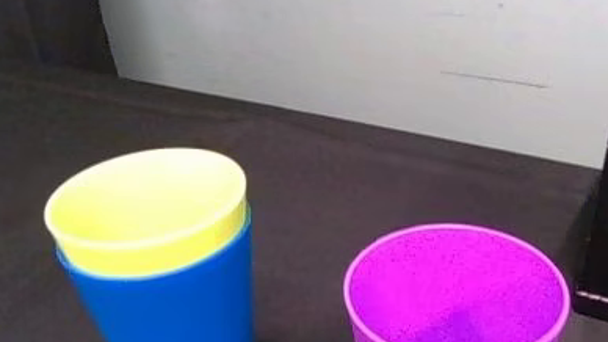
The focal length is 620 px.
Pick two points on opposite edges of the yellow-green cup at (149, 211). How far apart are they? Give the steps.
True span ≈ 5.8 cm
Opposite edges: (53, 234), (245, 190)
Apparent span = √((245 - 53)² + (234 - 190)²) = 197 px
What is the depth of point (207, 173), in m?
0.219
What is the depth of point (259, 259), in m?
0.330
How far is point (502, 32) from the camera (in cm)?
64.8
